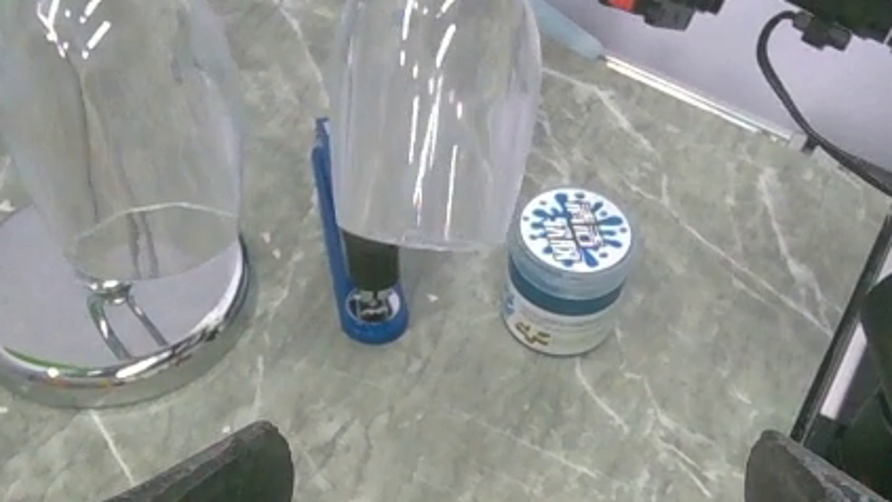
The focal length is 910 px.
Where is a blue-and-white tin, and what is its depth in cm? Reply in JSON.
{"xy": [572, 247], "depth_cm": 46.4}
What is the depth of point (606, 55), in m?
0.70
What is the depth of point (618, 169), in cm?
60.6
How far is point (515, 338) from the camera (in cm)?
50.8
